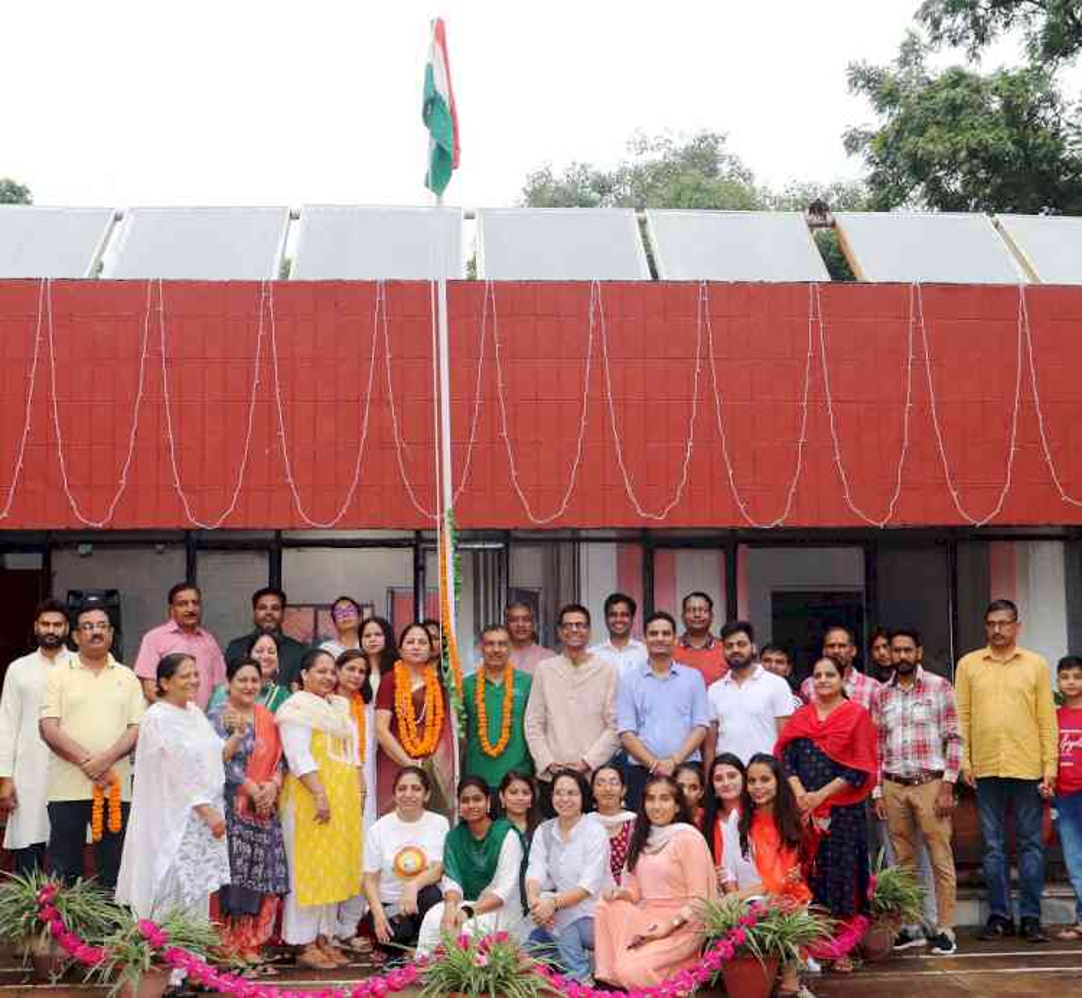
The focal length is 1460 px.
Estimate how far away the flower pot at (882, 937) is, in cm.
694.5
